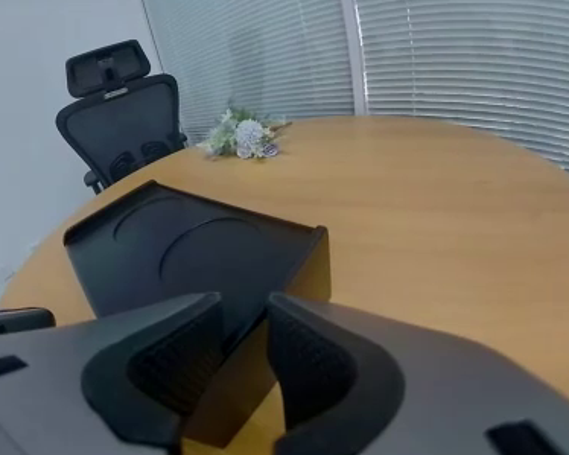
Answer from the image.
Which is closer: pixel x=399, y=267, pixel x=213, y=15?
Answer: That would be pixel x=399, y=267.
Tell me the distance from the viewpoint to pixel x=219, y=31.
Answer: Around 74.3 centimetres.
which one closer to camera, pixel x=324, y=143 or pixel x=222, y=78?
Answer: Pixel x=324, y=143.
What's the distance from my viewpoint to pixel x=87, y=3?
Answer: Roughly 62.0 centimetres from the viewpoint.
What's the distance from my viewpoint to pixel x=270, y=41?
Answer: About 69.4 centimetres.
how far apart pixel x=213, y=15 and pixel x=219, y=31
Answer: Just about 7.8 centimetres.
